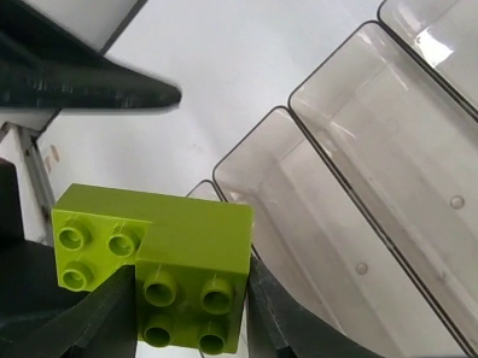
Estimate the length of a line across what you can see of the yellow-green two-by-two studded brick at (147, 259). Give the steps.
Physical size: about 4.4 cm
Endpoints: (138, 335), (156, 195)
Size in pixels = sqrt((156 - 138)^2 + (335 - 195)^2) = 141 px
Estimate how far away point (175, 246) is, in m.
0.135
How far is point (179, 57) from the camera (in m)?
0.492
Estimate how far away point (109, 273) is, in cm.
15.3
